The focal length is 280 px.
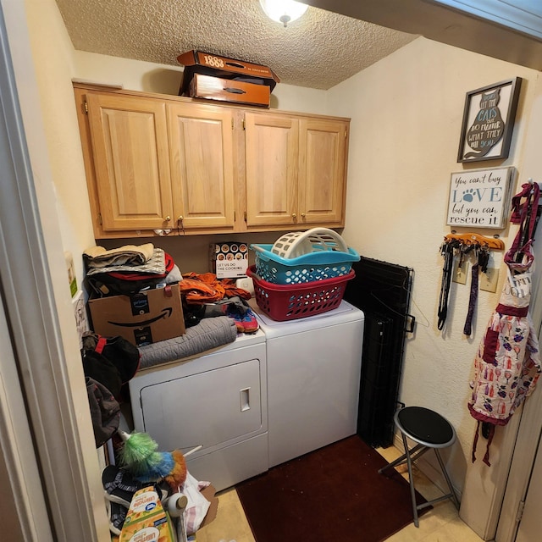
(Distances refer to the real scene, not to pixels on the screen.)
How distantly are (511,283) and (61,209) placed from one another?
5.63ft

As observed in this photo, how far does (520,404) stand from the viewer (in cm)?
118

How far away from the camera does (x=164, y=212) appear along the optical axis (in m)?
1.67

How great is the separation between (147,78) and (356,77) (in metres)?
1.35

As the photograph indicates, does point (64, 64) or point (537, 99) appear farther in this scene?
point (64, 64)

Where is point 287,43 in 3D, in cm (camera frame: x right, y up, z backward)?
(9, 123, -154)

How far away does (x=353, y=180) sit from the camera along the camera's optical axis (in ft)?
6.70

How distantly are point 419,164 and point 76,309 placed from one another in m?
1.77

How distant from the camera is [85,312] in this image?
3.91 ft

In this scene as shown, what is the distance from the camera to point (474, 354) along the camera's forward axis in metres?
1.41

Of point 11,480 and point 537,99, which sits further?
point 537,99

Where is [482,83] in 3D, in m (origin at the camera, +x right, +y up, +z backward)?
(0.93, 0.83, -1.26)

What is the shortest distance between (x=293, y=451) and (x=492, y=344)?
4.21 ft

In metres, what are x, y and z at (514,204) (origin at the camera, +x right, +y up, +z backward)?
(0.94, 0.26, -1.10)

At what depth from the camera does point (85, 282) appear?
1298 mm

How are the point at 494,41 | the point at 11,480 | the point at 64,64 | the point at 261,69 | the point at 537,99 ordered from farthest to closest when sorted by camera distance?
1. the point at 261,69
2. the point at 64,64
3. the point at 537,99
4. the point at 494,41
5. the point at 11,480

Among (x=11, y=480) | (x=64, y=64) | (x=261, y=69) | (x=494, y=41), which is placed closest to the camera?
(x=11, y=480)

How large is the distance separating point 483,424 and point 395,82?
1.84m

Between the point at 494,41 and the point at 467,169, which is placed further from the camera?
the point at 467,169

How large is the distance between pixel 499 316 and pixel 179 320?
1.36m

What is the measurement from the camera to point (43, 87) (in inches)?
37.3

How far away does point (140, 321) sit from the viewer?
4.19ft

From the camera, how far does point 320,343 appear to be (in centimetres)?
167
